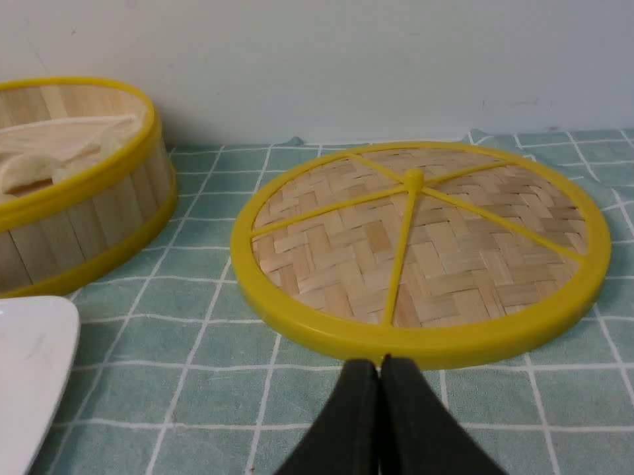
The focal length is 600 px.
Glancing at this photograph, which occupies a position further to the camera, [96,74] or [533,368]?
[96,74]

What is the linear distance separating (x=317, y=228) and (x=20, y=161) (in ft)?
0.807

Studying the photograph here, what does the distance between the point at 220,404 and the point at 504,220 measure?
0.203 metres

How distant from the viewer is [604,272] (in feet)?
1.110

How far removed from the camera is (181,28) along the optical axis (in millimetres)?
533

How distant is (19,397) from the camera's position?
1.070 ft

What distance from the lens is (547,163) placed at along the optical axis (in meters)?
0.498

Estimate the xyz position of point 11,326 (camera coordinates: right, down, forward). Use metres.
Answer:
(-0.177, 0.052, 0.363)

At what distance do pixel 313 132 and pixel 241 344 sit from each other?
0.927ft

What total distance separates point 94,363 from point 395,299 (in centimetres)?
17.4

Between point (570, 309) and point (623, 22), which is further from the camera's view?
point (623, 22)

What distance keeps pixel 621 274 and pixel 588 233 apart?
0.034 metres

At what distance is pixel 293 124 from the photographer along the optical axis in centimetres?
57.3

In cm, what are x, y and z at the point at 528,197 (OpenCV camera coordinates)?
(14.2, -2.7, 39.6)

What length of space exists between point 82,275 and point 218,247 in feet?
0.297

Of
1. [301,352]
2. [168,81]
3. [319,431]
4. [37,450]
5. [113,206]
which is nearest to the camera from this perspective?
[319,431]

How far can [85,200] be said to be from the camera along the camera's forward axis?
15.61 inches

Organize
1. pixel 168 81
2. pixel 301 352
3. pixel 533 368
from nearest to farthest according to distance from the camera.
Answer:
1. pixel 533 368
2. pixel 301 352
3. pixel 168 81

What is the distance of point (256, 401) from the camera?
0.313 m

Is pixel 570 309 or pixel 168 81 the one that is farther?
pixel 168 81

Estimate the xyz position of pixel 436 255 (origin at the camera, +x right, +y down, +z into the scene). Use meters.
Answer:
(0.072, 0.011, 0.356)

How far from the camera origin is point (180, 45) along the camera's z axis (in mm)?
542

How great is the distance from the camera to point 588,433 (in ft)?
0.893
